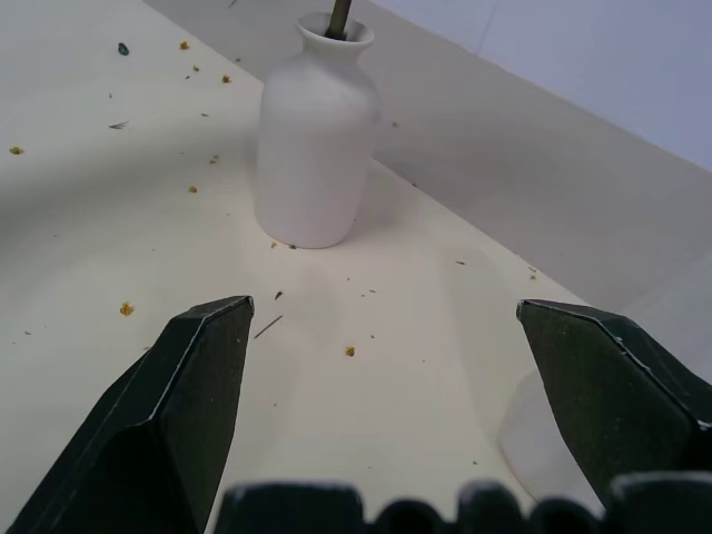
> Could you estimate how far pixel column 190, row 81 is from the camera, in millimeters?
445 mm or so.
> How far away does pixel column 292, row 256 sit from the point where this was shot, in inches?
12.3 in or so.
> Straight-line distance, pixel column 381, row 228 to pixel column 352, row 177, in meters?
Approximately 0.080 m.
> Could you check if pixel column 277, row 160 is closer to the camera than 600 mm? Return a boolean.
true
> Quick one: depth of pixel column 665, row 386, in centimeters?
That's 6.3 cm.
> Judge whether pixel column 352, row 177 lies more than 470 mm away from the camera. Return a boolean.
false
